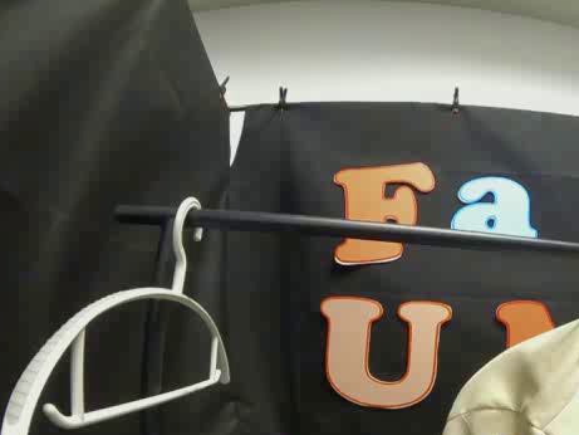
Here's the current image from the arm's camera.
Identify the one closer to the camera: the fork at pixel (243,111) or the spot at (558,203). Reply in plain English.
I can't answer that: there isn't a fork in the photo.

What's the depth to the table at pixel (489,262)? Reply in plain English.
I can't tell, because I don't see any table.

